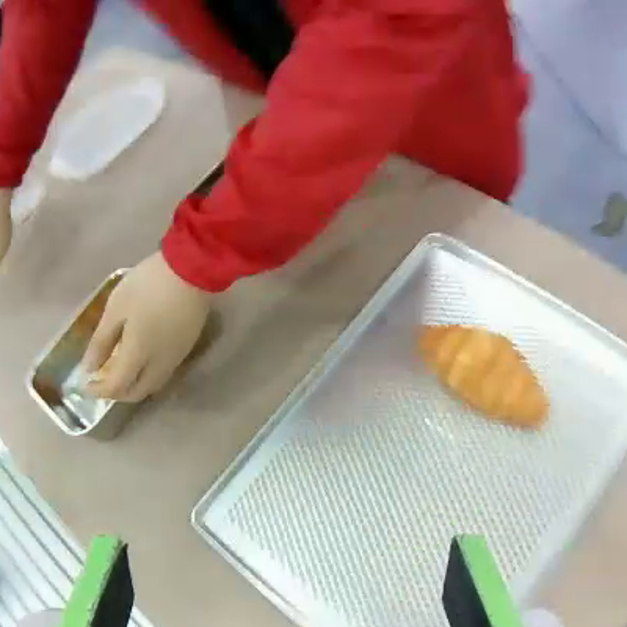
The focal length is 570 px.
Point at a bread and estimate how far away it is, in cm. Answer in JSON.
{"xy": [472, 359], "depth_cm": 50.0}
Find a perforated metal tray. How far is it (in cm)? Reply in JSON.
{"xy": [340, 507], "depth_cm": 53.3}
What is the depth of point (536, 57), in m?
1.792
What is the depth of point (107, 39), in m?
2.437
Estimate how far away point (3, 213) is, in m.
0.647
